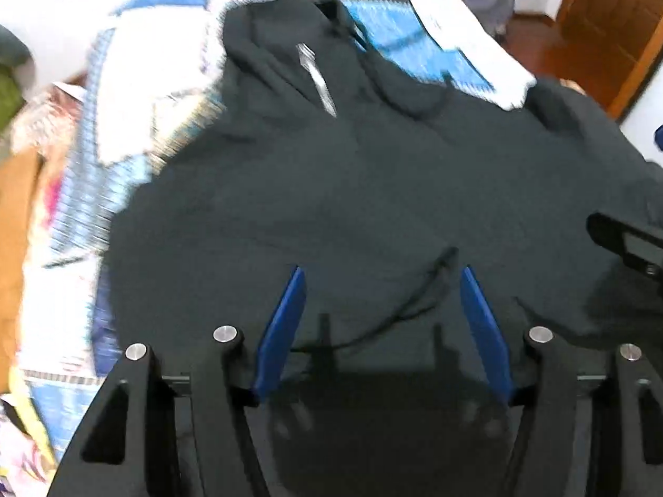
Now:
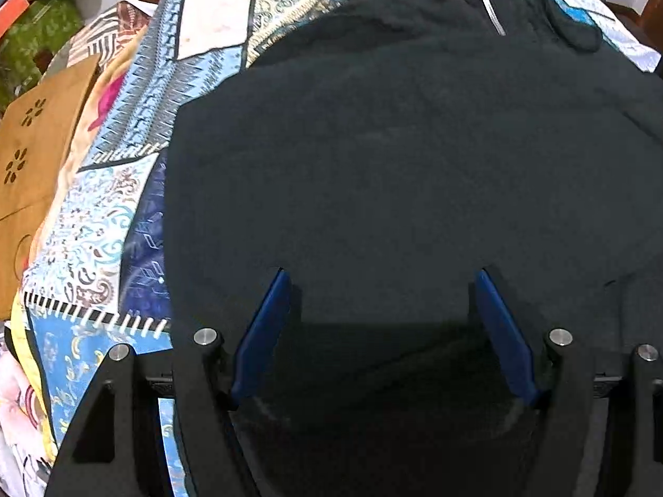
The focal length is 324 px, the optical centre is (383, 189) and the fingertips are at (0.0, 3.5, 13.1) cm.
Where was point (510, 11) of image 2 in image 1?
[343, 95]
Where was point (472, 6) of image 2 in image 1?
[311, 99]
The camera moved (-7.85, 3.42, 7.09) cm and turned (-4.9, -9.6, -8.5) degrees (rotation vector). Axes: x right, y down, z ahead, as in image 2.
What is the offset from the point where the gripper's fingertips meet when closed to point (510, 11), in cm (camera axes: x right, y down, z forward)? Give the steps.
Same point in image 1: (343, 95)
Lens distortion: too large to triangulate
Depth by eye ≈ 23.2 cm
Right of the camera ≈ 10.8 cm
Down from the camera ≈ -15.3 cm
From the fingertips = (right, down, depth) - fingertips = (10.8, -15.3, 23.2) - (0.0, 3.5, 13.1) = (10.8, -18.8, 10.1) cm
Would the fingertips close on that exact spot? no
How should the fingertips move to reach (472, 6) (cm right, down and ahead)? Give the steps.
Same point in image 1: (311, 99)
Lens distortion: too large to triangulate
Depth by eye ≈ 23.3 cm
Right of the camera ≈ 7.5 cm
Down from the camera ≈ -15.4 cm
From the fingertips = (right, down, depth) - fingertips = (7.5, -15.4, 23.3) - (0.0, 3.5, 13.1) = (7.5, -18.9, 10.2) cm
Would the fingertips close on that exact spot? no
